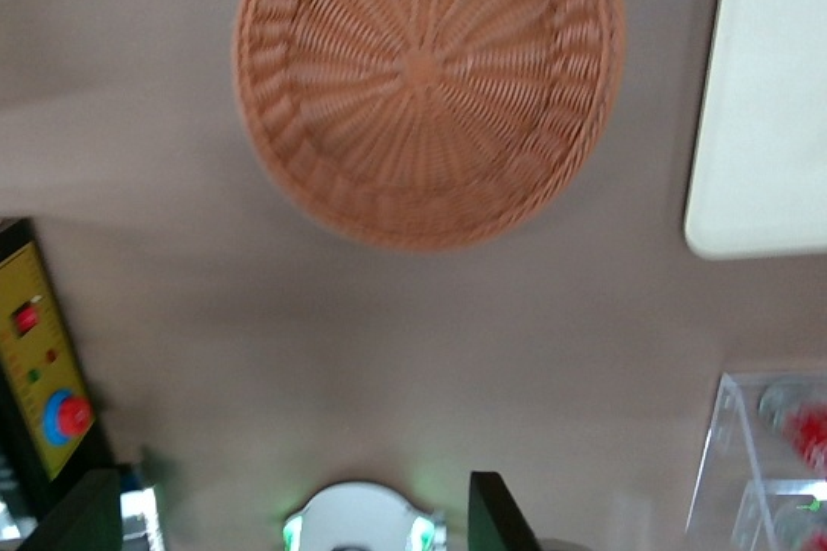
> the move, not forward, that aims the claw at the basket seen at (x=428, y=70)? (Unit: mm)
right by 85 / up by 178
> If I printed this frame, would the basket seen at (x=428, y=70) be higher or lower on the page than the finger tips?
Higher
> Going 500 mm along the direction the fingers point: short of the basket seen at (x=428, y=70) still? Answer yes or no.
No
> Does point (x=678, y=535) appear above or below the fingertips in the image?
Below
